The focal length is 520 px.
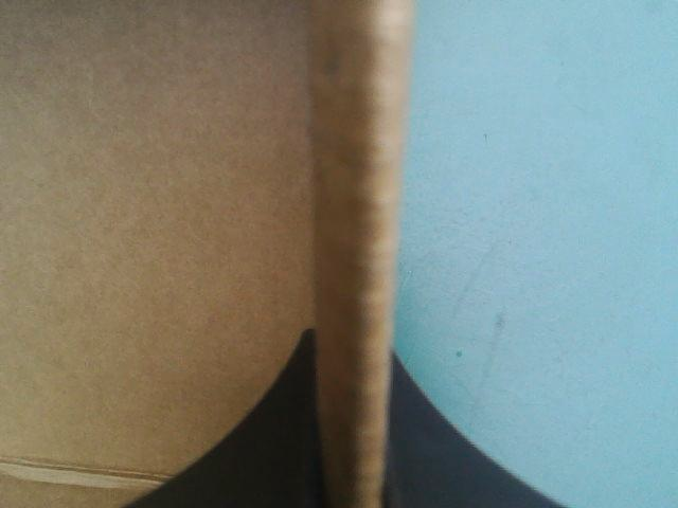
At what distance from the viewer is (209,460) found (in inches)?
2.68

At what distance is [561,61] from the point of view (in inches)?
16.61

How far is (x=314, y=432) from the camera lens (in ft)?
0.256

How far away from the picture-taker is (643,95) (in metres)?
0.405

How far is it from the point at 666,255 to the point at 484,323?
135 mm

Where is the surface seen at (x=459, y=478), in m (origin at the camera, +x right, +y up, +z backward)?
(0.015, -0.031, -0.066)

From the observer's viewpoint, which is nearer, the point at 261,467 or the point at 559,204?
the point at 261,467

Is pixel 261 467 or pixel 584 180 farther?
pixel 584 180

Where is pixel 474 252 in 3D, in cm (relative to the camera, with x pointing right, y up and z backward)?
(10.2, -1.7, -39.1)

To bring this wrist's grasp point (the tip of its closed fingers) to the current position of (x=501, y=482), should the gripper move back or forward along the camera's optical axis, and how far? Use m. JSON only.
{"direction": "back", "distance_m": 0.056}

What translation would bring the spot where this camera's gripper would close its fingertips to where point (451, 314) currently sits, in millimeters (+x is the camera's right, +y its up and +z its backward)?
(81, -30, -259)

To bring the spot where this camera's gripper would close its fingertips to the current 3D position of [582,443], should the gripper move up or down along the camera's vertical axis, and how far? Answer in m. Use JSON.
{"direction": "down", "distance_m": 0.110}

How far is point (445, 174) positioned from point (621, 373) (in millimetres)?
185

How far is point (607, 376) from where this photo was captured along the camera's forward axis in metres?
0.358

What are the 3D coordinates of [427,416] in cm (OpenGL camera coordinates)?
(1.4, -3.0, -8.4)

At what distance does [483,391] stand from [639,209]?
0.174 metres

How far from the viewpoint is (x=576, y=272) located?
0.378 meters

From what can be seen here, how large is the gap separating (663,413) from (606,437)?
41mm

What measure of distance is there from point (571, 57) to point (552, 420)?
27.8 centimetres

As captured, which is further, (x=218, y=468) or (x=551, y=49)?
(x=551, y=49)

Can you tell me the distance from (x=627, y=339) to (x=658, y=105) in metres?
0.180

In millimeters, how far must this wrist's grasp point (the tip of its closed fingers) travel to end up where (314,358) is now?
24

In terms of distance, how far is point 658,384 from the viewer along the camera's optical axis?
351mm

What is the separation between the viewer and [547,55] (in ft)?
1.394

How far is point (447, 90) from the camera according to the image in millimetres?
429
